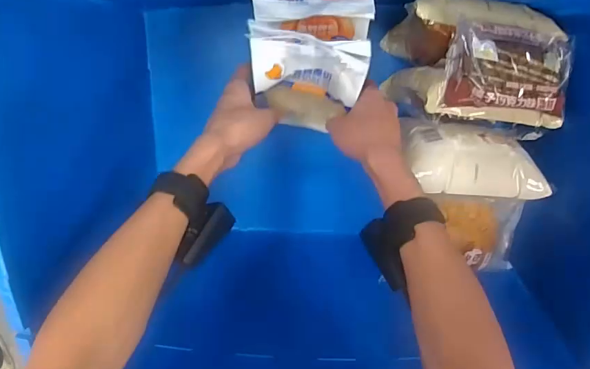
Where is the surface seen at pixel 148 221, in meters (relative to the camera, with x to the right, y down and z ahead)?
(-0.113, 0.029, 0.314)

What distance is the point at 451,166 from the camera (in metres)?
0.447

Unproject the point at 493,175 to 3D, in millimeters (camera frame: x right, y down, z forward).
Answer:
(228, -10, 446)

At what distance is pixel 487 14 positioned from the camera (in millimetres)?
394

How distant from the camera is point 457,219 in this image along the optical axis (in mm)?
502

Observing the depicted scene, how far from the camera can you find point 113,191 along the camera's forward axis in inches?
19.14

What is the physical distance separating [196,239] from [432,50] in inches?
12.77

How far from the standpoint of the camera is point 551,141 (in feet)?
1.432

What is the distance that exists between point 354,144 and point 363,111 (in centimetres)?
4.7

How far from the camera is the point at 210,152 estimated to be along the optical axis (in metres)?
0.377

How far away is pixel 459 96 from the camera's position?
40.8 cm

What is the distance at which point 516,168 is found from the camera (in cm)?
44.3

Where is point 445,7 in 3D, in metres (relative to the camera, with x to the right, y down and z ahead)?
(0.163, -0.182, 0.397)

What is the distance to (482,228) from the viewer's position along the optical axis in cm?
50.0
